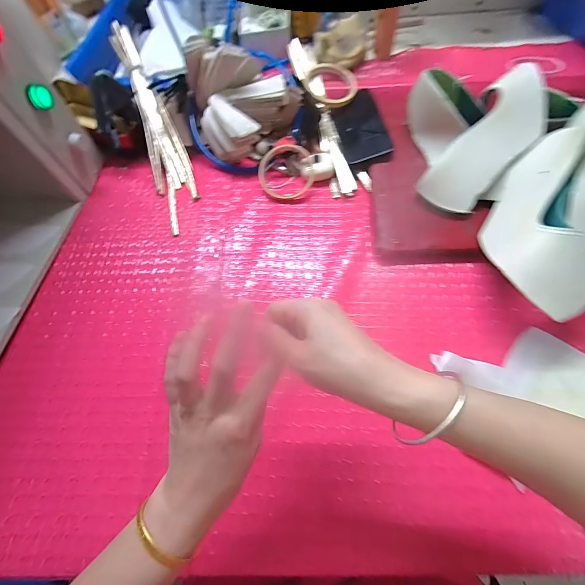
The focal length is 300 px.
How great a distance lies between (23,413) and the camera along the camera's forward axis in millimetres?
359

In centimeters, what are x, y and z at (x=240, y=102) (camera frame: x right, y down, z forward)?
(-8.1, -29.9, 47.7)

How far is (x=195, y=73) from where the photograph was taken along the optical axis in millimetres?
467

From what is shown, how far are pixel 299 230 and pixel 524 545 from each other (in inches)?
16.64

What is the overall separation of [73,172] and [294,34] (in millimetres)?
480

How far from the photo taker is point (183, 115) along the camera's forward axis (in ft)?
1.650

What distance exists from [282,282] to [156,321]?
6.90 inches

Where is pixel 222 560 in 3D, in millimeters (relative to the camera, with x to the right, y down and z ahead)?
(-67, 257, 291)

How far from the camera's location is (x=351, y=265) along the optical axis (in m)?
0.421

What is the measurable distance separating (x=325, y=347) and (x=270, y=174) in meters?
0.393

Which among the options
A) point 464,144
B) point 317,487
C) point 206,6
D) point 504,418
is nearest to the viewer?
point 504,418

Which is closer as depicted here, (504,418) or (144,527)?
(504,418)

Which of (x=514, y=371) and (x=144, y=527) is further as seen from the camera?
(x=514, y=371)

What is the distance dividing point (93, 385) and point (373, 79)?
0.646 m

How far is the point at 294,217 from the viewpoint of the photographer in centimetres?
46.9

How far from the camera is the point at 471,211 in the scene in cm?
41.1

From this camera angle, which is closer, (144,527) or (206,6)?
(144,527)

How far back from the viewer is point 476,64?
53.6 centimetres

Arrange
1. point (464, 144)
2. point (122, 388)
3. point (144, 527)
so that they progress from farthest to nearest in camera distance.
point (464, 144)
point (122, 388)
point (144, 527)

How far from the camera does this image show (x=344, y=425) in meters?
0.333

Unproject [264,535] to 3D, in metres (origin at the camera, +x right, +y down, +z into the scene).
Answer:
(-0.028, 0.240, 0.300)

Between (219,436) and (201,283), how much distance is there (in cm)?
26.0

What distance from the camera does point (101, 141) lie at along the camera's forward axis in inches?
19.89
